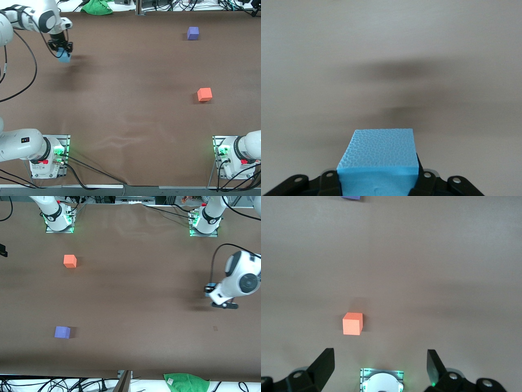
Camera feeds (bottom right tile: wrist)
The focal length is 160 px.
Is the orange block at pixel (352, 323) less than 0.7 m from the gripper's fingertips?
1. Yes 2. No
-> 1
